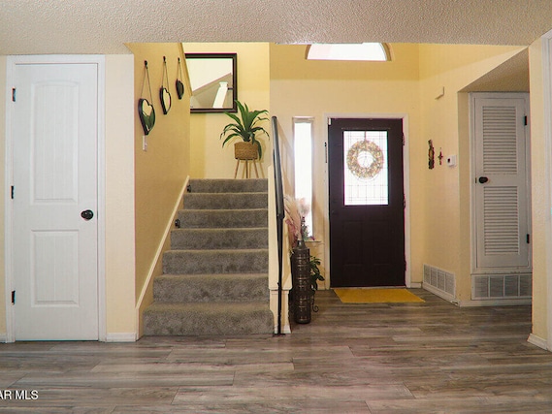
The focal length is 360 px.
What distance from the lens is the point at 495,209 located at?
3637 millimetres

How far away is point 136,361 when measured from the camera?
2.30 metres

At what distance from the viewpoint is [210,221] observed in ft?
12.0

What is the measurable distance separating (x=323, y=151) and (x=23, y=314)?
3.36 meters

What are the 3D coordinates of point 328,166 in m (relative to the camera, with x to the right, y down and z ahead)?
(0.65, -0.50, 4.49)

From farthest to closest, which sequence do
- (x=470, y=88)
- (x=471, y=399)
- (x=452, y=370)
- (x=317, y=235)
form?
1. (x=317, y=235)
2. (x=470, y=88)
3. (x=452, y=370)
4. (x=471, y=399)

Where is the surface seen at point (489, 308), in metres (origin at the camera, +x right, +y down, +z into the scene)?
(2.07, 0.99, 3.52)

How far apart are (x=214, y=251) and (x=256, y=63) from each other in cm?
293

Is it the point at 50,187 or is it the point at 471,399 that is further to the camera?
the point at 50,187

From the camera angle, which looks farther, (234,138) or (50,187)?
(234,138)

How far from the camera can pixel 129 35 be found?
2.36 m

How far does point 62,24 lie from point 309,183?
9.77 feet

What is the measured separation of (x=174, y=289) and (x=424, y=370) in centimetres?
193

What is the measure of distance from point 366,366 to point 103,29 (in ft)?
8.62

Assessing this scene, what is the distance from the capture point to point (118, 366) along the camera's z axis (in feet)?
7.25

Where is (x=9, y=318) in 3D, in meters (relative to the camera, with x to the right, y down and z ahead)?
(-1.93, 0.81, 2.66)

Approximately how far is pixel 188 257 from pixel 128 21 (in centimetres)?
187

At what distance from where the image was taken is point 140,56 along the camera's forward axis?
2.76m

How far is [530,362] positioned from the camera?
2227 millimetres

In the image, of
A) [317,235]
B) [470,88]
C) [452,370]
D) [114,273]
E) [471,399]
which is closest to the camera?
[471,399]

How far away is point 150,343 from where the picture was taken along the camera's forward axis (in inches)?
102

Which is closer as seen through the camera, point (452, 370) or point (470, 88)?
point (452, 370)

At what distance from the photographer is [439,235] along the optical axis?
159 inches
